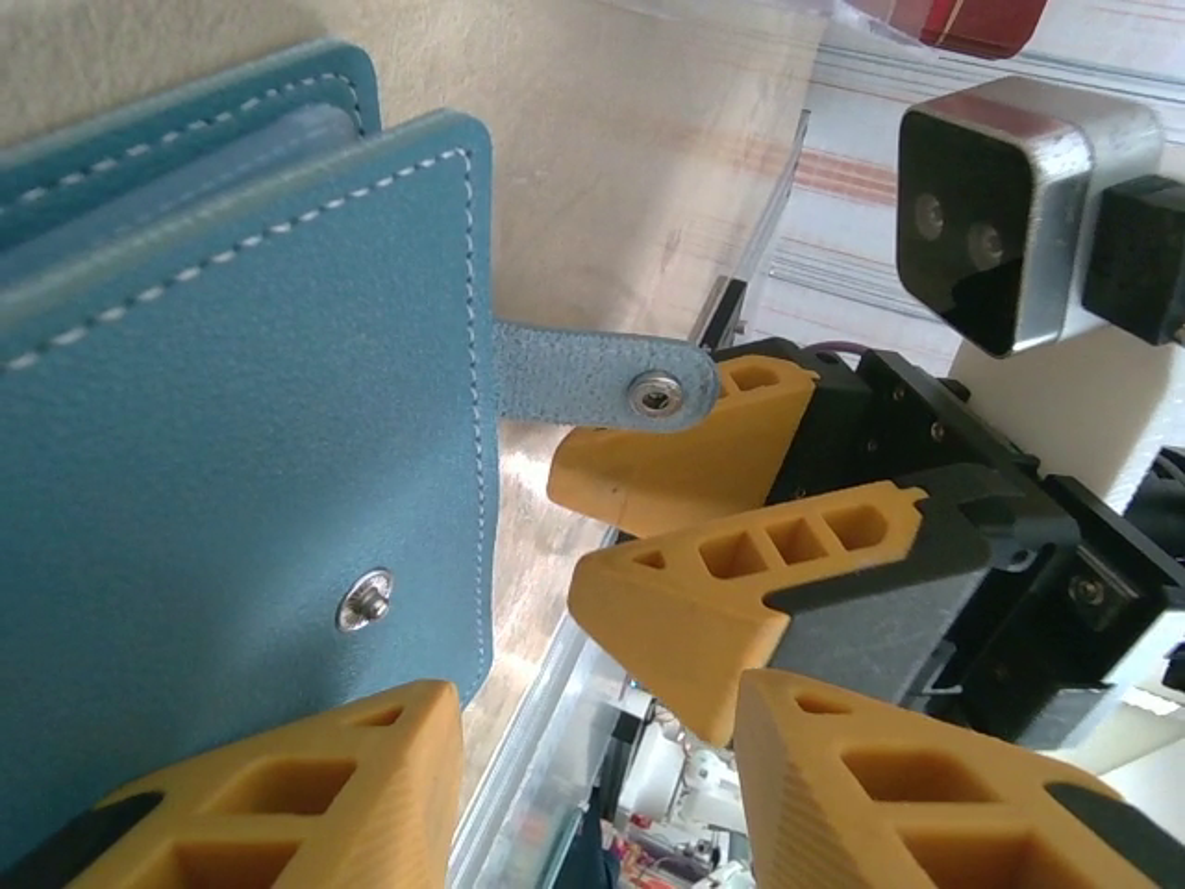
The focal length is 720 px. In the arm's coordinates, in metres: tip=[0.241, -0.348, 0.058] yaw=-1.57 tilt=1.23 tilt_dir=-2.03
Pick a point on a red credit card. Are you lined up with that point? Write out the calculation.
Red credit card: at (989, 28)
Spot straight below the gripper: (406, 628)
Offset right in the image ≈ 0.156 m
Offset up in the image ≈ 0.031 m
Image right, in the arm's axes = (cos(yaw), sin(yaw)) = (cos(-1.57), sin(-1.57)) = (0.001, -1.000)
Image up, in the arm's axes = (-sin(yaw), cos(yaw)) = (1.000, 0.001)
Move = offset right * image right + offset up * image up = 0.156 * (0.001, -1.000) + 0.031 * (1.000, 0.001) = (0.031, -0.156) m
New position = tip + move = (0.241, -0.348) + (0.031, -0.156) = (0.272, -0.504) m
Distance to move = sqrt(0.031^2 + (-0.156)^2) = 0.159 m
Lined up (within 0.02 m)? 0.159 >= 0.02, so no
